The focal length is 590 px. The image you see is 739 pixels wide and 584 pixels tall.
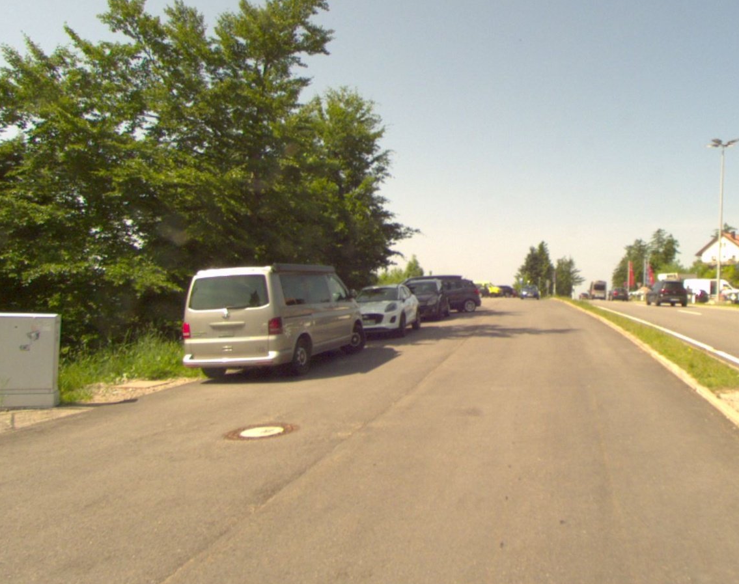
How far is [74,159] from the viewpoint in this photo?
1554cm

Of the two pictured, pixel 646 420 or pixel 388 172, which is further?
pixel 388 172

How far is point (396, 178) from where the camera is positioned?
82.4 feet

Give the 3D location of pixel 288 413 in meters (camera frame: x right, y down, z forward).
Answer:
(-1.01, 1.64, 8.31)

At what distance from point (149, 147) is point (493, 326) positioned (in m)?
11.1

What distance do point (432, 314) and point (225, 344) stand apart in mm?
13002

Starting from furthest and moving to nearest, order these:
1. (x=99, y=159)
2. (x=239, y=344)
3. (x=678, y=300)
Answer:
1. (x=678, y=300)
2. (x=99, y=159)
3. (x=239, y=344)

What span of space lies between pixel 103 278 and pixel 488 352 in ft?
30.1

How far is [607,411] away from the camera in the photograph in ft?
23.3

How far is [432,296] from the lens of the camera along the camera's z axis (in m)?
23.1

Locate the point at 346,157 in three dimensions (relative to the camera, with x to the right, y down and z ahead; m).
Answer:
(-0.68, -5.48, 24.81)

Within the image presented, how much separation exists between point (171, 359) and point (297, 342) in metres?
3.33

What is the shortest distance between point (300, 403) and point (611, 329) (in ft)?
38.7

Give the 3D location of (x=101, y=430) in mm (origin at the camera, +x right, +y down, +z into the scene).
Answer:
(-3318, 1772, 8319)

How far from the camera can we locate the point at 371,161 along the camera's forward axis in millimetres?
25112

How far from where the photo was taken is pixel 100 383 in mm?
11837

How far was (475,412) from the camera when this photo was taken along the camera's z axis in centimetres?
755

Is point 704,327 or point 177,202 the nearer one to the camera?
point 177,202

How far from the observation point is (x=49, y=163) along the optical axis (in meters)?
14.1

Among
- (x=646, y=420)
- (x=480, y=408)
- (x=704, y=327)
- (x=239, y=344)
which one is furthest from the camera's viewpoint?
(x=704, y=327)

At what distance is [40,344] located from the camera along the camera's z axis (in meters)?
9.15

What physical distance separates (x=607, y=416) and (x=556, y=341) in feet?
26.5

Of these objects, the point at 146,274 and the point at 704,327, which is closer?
the point at 146,274
